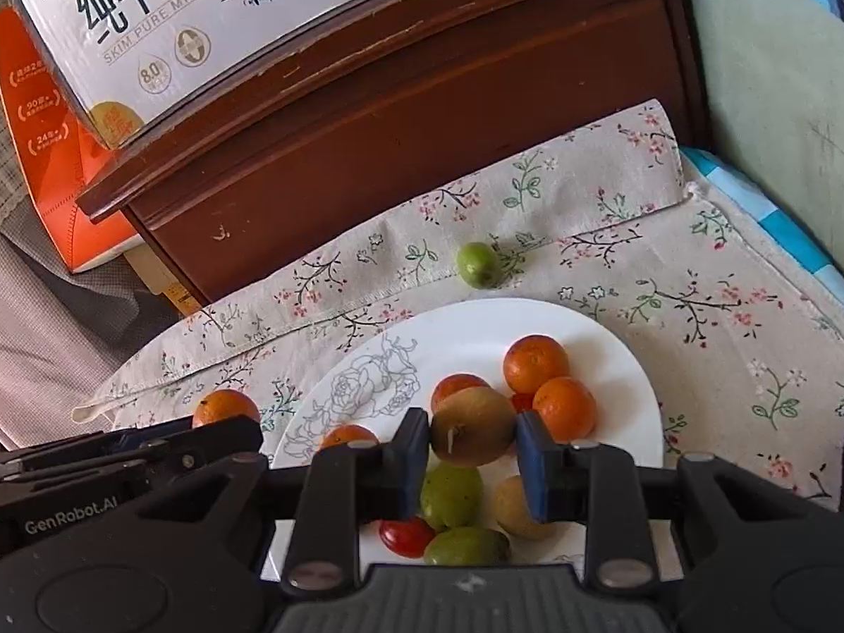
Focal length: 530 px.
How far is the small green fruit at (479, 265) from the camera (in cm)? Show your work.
Actual size ≈ 2.8 cm
Endpoints: (457, 269), (499, 262)
Apparent size = √((499 - 457)² + (269 - 262)²) = 43 px
Distance = focal length · actual size / apparent size = 530 · 2.8 / 43 = 34.5 cm
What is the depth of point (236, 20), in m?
0.316
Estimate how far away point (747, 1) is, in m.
0.234
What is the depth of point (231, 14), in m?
0.312
